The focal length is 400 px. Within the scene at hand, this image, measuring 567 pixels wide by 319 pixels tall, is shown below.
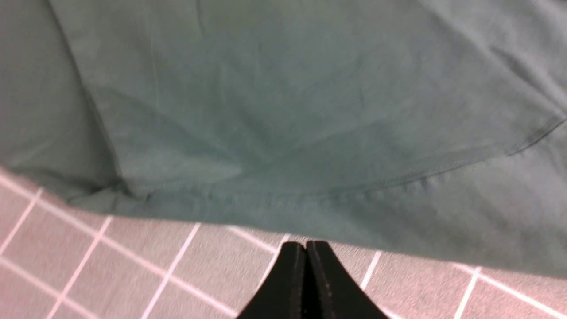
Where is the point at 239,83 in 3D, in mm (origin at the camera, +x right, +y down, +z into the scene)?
(-32, -52, 249)

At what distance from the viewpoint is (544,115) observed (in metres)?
0.230

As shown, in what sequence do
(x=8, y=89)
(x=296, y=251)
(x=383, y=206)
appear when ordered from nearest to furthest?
(x=296, y=251) < (x=383, y=206) < (x=8, y=89)

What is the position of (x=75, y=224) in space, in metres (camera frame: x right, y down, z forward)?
(-0.130, 0.035, 0.242)

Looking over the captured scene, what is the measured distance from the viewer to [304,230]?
23.0 cm

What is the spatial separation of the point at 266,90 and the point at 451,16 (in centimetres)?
12.2

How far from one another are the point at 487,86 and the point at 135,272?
0.761 feet

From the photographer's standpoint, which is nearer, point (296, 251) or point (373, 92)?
point (296, 251)

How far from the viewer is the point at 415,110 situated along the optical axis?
0.237m

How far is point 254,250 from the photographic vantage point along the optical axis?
0.232 meters

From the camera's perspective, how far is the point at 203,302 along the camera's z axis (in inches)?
9.00

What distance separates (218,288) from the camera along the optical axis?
9.04 inches

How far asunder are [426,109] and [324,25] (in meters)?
0.082

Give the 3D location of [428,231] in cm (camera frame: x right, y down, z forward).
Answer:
(7.5, 3.6, 22.2)

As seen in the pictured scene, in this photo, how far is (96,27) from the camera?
26.6 cm

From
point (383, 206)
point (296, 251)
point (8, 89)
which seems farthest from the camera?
point (8, 89)

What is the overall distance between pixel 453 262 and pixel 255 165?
0.405 feet

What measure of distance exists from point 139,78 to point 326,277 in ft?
0.691

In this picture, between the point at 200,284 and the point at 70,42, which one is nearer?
the point at 200,284

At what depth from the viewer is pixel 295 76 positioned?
24.7 centimetres

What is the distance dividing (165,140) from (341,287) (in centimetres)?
18.5

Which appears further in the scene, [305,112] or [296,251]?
[305,112]

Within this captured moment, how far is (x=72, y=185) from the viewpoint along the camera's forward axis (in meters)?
0.245
